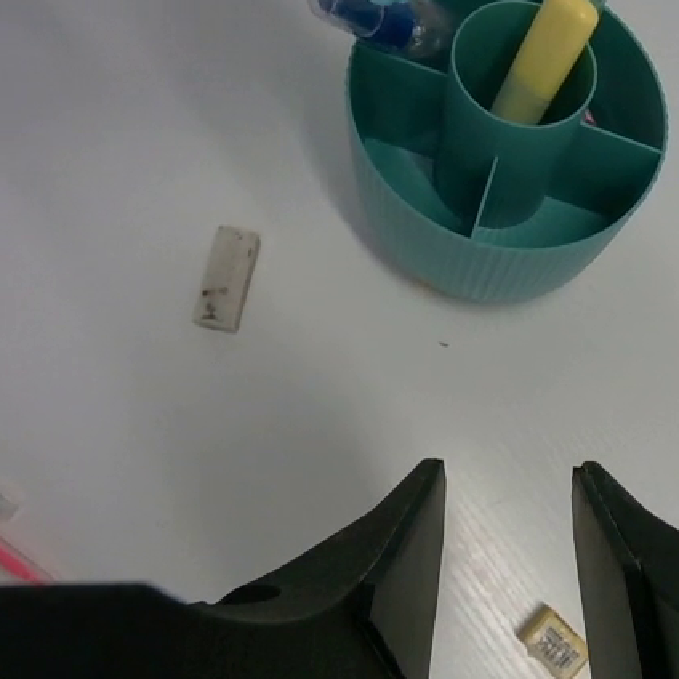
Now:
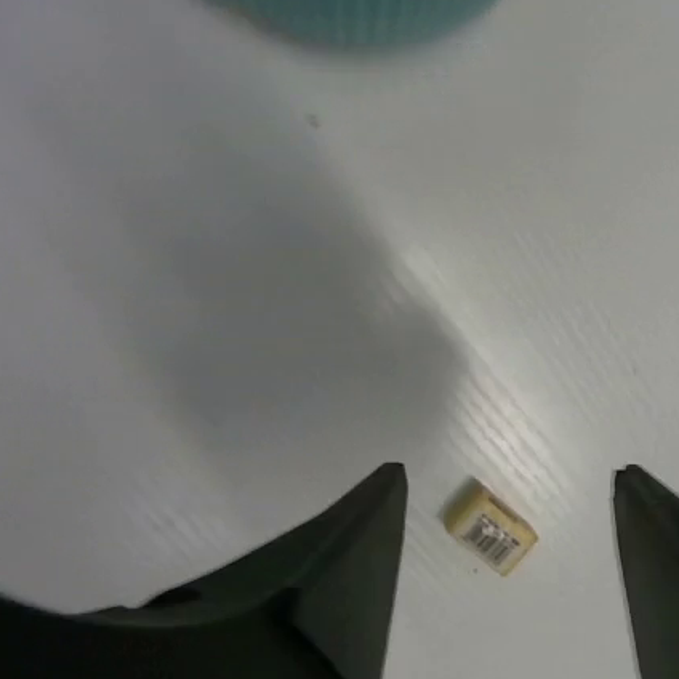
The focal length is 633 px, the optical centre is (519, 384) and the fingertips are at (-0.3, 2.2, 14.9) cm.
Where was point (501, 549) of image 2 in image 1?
[564, 658]
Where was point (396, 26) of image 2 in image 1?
[498, 292]
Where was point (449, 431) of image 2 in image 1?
[524, 563]
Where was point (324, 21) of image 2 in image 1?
[456, 283]
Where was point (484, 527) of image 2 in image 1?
[551, 639]
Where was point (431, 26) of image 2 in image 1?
[520, 291]
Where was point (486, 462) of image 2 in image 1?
[551, 589]
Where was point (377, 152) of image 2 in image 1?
[481, 366]
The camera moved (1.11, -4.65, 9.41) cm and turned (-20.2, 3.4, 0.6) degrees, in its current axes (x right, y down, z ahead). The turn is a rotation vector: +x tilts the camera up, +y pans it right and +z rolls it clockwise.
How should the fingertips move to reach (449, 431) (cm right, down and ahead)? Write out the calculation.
In image 1: (524, 563)
Lens distortion: small
With the camera's turn undone = (524, 563) rotated by (20.2, -3.4, -0.6) degrees = (487, 335)
Disparity in y = 335 - 431 = -96 px
Pixels from centre = 335 - 384 = -49 px
Depth = (focal length × move down - pixels from centre × move ahead) / disparity = (633 × (-4.65) - (-49) × 9.41) / (-96) = (-2943.45 - (-461.09)) / (-96) = -2482.36 / (-96) = 25.9 cm
Right of the camera = (x - centre x) × depth / focal length = (449 - 519) × 25.9 / 633 = -2.9 cm
Down from the camera = (y - centre y) × depth / focal length = (431 - 384) × 25.9 / 633 = 1.9 cm
From the fingertips = (right, down, depth) - fingertips = (-2.9, 1.9, 25.9) - (-0.3, 2.2, 14.9) = (-2.6, -0.3, 11.0) cm
Between the fingers? no
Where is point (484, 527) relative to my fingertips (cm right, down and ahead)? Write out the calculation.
In image 1: (551, 639)
Lens distortion: small
With the camera's turn undone = (551, 639) rotated by (20.2, -3.4, -0.6) degrees = (513, 403)
Disparity in y = 403 - 527 = -124 px
Pixels from centre = 403 - 384 = 19 px
Depth = (focal length × move down - pixels from centre × move ahead) / disparity = (633 × (-4.65) - 19 × 9.41) / (-124) = (-2943.45 - 178.79) / (-124) = -3122.24 / (-124) = 25.2 cm
Right of the camera = (x - centre x) × depth / focal length = (484 - 519) × 25.2 / 633 = -1.4 cm
Down from the camera = (y - centre y) × depth / focal length = (527 - 384) × 25.2 / 633 = 5.7 cm
From the fingertips = (right, down, depth) - fingertips = (-1.4, 5.7, 25.2) - (-0.3, 2.2, 14.9) = (-1.1, 3.5, 10.3) cm
Between the fingers? no
